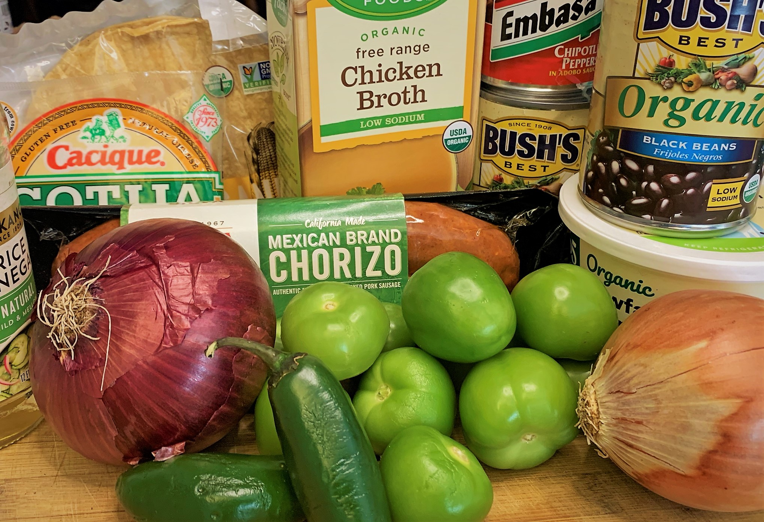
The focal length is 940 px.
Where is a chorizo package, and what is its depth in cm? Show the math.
Pixel: (360, 238)
Edge pixels: (31, 234), (566, 234)
Span in pixels = 566 - 31 = 535 px
True span ≈ 26.0 cm
Depth = focal length * true span / span in pixels = 940 * 26.0 / 535 = 45.7 cm
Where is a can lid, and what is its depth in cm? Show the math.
Pixel: (536, 97)
Edge pixels: (481, 91), (588, 102)
Span in pixels = sqrt((588 - 481)^2 + (102 - 91)^2) = 108 px
True span ≈ 5.4 cm
Depth = focal length * true span / span in pixels = 940 * 5.4 / 108 = 47.0 cm
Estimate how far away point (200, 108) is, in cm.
50.0
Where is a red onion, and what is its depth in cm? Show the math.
Pixel: (149, 341)
Edge pixels: (66, 442), (234, 242)
Span in pixels = sqrt((234 - 66)^2 + (442 - 242)^2) = 261 px
True span ≈ 10.3 cm
Depth = focal length * true span / span in pixels = 940 * 10.3 / 261 = 37.1 cm
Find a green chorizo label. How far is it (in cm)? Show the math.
Pixel: (309, 240)
Edge pixels: (124, 210), (406, 256)
Span in pixels = sqrt((406 - 124)^2 + (256 - 210)^2) = 286 px
True span ≈ 13.7 cm
Depth = focal length * true span / span in pixels = 940 * 13.7 / 286 = 45.0 cm
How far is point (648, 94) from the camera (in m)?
0.404
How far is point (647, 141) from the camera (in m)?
0.407
